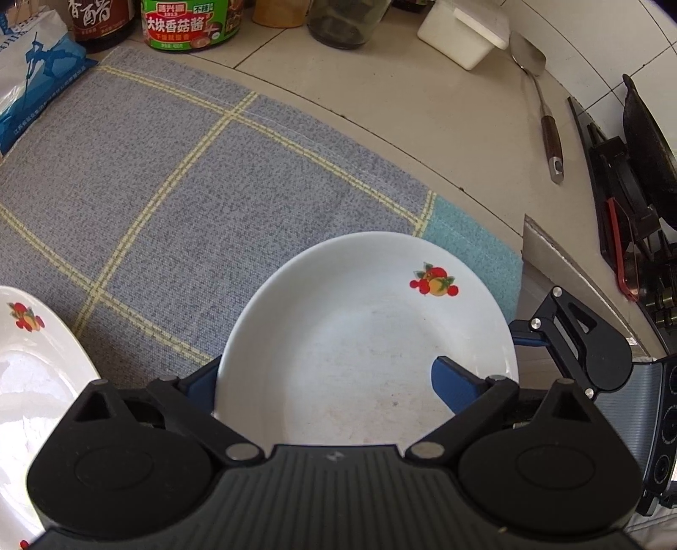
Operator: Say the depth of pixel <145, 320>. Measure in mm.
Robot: 148 mm
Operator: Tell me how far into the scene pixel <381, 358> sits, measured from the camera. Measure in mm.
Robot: 165 mm
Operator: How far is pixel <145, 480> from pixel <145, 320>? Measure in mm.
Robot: 124 mm
